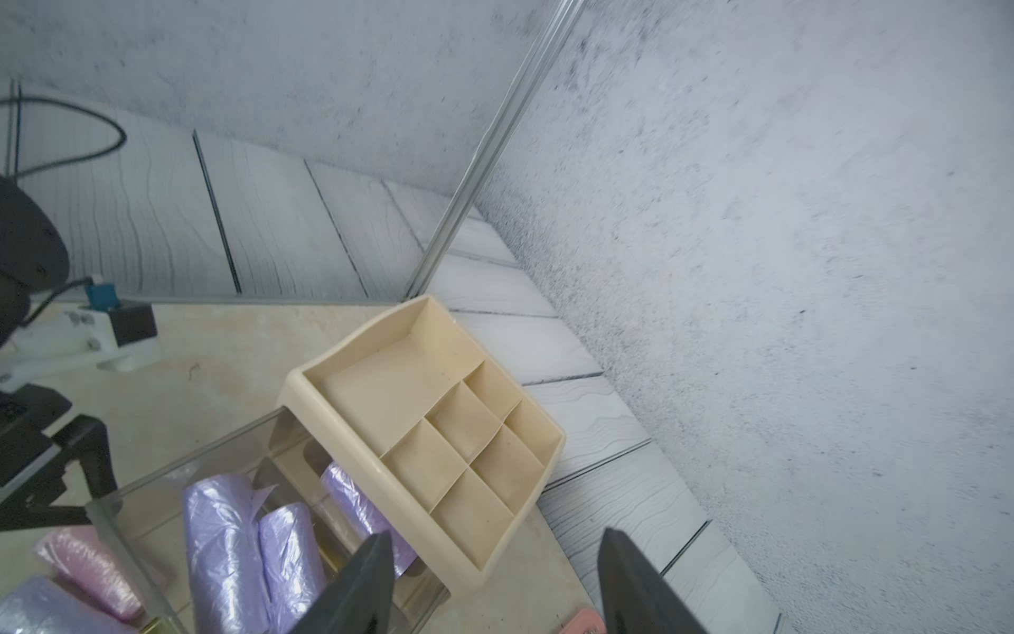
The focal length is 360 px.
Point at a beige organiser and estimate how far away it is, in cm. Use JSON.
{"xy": [417, 412], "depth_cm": 32.0}
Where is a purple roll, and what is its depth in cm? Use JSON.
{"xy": [367, 520], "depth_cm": 29.0}
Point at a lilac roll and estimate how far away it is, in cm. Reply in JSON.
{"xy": [293, 569], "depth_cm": 24.1}
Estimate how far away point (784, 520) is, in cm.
44.7
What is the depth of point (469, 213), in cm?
74.6
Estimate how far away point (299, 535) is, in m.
0.25
